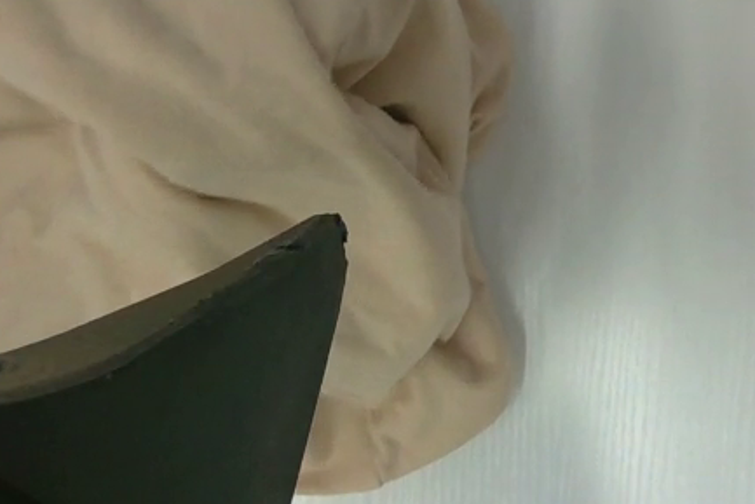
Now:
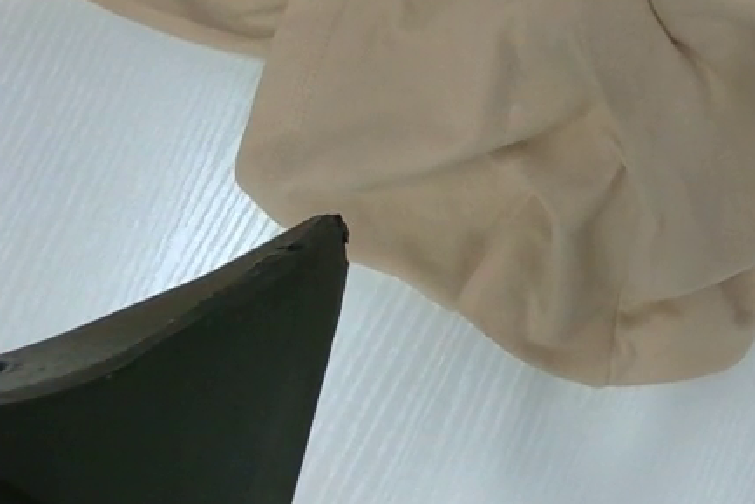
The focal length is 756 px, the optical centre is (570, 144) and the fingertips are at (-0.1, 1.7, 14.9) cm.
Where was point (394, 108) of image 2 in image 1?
[53, 319]
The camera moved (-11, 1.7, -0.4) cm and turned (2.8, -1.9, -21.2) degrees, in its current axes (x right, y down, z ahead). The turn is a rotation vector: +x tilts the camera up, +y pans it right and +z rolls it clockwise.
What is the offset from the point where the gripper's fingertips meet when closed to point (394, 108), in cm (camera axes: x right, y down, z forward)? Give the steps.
In image 1: (53, 319)
Lens distortion: small
Corrected for the turn = (53, 319) rotated by (-2.8, 1.9, 21.2) degrees = (51, 161)
Disparity in x = 51 - 394 = -343 px
Pixels from centre = 51 - 570 = -519 px
Depth = (focal length × move right - pixels from centre × move ahead) / disparity = (756 × (-11) - (-519) × (-0.4)) / (-343) = (-8316 - 207.6) / (-343) = -8523.6 / (-343) = 24.9 cm
Right of the camera = (x - centre x) × depth / focal length = (394 - 570) × 24.9 / 756 = -5.8 cm
Down from the camera = (y - centre y) × depth / focal length = (108 - 144) × 24.9 / 756 = -1.2 cm
Offset = (right, down, depth) - fingertips = (-5.8, -1.2, 24.9) - (-0.1, 1.7, 14.9) = (-5.7, -2.9, 10.0) cm
Would the fingertips close on that exact spot? no
